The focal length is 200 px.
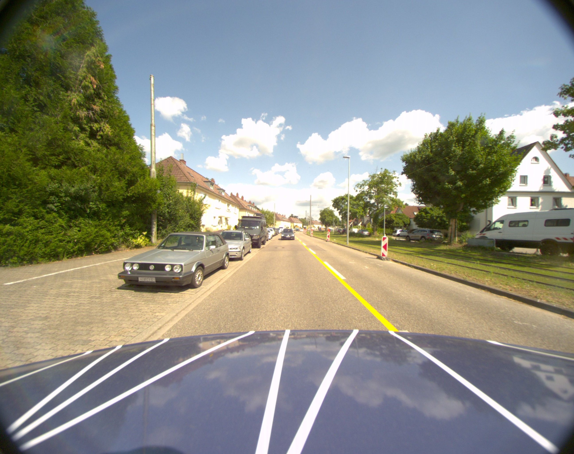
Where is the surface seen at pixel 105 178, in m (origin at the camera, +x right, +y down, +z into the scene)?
(-7.73, -2.13, 8.54)

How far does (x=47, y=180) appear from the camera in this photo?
7315 mm

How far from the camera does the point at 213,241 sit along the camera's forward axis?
22.1 ft

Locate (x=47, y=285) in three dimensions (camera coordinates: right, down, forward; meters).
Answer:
(-6.30, 1.46, 5.26)

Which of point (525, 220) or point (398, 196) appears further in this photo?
point (398, 196)

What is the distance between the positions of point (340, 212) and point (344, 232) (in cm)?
547

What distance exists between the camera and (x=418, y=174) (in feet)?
61.0

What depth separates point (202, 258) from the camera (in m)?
5.58

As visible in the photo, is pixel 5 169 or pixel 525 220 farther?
pixel 525 220

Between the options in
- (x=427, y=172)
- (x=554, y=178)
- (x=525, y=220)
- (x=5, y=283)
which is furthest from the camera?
(x=554, y=178)

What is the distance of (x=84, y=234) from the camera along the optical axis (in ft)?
26.9

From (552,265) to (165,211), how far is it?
22254 mm

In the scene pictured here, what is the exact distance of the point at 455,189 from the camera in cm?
1580

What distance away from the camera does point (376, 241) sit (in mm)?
25238

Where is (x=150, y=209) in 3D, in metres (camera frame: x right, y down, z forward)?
(-7.80, -1.10, 11.39)

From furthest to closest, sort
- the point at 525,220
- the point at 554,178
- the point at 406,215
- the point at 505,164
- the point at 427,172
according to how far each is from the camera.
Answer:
the point at 406,215 > the point at 554,178 > the point at 427,172 > the point at 505,164 > the point at 525,220

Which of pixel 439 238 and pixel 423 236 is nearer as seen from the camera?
pixel 439 238

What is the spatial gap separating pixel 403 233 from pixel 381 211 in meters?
9.72

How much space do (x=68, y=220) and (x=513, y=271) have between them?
18157 millimetres

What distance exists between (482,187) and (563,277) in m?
9.65

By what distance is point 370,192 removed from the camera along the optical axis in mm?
34933

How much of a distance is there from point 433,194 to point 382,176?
16.8m

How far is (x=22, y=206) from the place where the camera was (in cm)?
674
